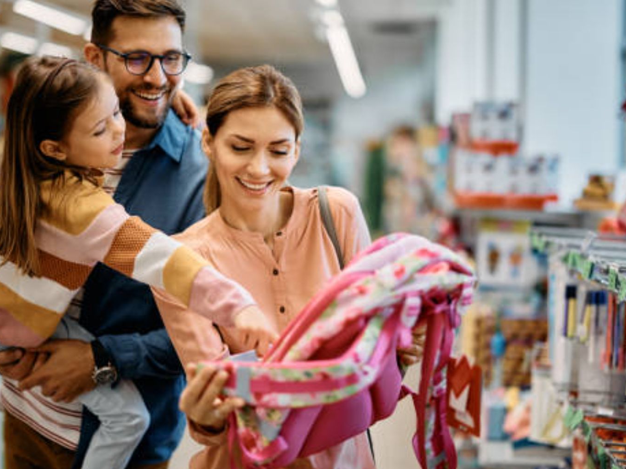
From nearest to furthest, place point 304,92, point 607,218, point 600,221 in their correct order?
1. point 304,92
2. point 607,218
3. point 600,221

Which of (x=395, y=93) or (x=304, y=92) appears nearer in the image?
(x=304, y=92)

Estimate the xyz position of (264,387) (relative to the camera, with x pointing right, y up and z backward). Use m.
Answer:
(-0.08, -0.25, -1.37)

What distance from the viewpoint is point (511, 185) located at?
5.10 meters

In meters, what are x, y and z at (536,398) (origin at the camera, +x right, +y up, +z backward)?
(0.89, -0.65, -3.34)

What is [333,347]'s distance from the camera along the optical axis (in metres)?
1.45

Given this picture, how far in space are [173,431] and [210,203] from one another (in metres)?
0.69

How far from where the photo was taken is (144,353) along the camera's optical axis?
2.00 metres

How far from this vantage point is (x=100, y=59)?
2.13m

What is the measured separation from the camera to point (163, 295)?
1.74 meters

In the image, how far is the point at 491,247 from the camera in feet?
16.7

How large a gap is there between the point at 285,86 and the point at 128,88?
0.54 m

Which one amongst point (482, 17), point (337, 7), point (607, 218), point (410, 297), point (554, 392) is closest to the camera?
point (410, 297)

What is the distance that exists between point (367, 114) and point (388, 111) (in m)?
0.83

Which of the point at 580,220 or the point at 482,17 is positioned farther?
the point at 482,17

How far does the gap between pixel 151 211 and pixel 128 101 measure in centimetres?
29

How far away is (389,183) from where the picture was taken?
15032 millimetres

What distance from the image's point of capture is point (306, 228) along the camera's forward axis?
5.91 ft

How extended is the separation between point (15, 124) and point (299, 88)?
651 millimetres

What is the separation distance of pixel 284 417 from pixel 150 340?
70cm

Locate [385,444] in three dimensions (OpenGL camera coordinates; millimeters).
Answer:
(168, -485, -1926)

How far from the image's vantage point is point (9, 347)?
1.99 meters
